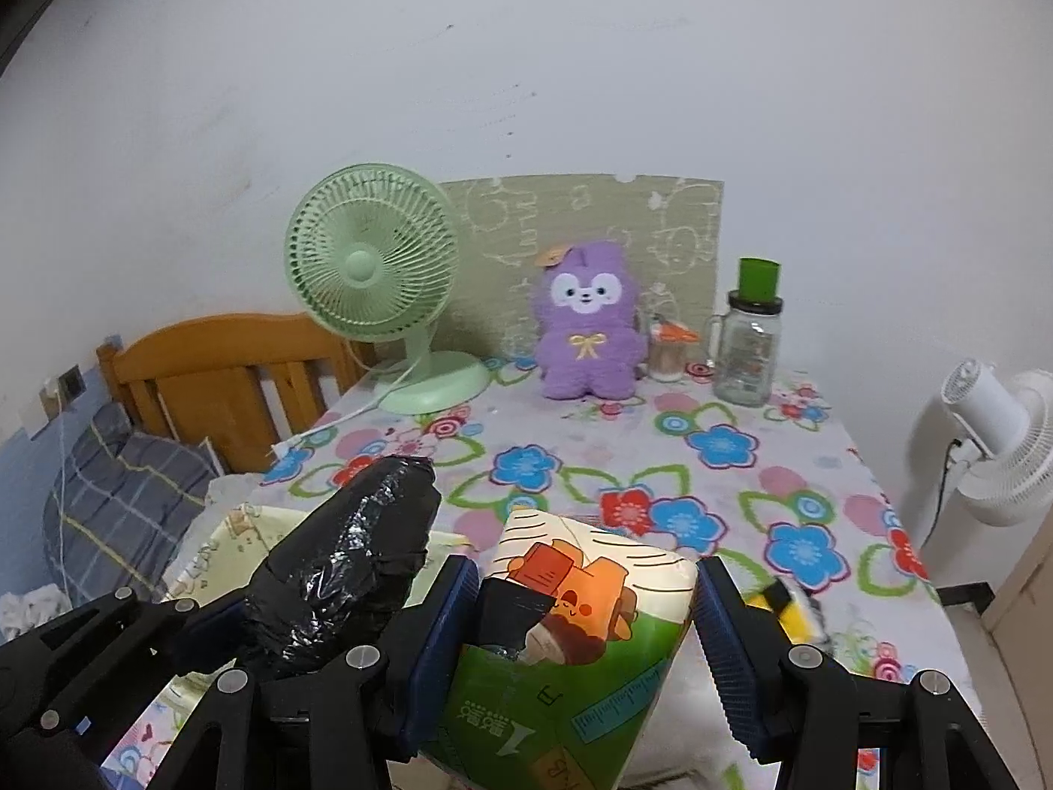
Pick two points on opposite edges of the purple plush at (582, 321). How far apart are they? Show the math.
True size ≈ 12.4 cm
Edges: (539, 324), (634, 318)
Size in the image = sqrt((634 - 539)^2 + (324 - 318)^2) = 95 px
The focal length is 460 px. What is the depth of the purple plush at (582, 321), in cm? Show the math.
Distance from the camera = focal length * true size / size in the image = 460 * 12.4 / 95 = 60.0 cm
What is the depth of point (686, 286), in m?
0.65
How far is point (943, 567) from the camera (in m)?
0.95
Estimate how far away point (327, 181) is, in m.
0.38
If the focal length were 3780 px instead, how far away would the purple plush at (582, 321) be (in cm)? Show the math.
Distance from the camera = focal length * true size / size in the image = 3780 * 12.4 / 95 = 493.4 cm
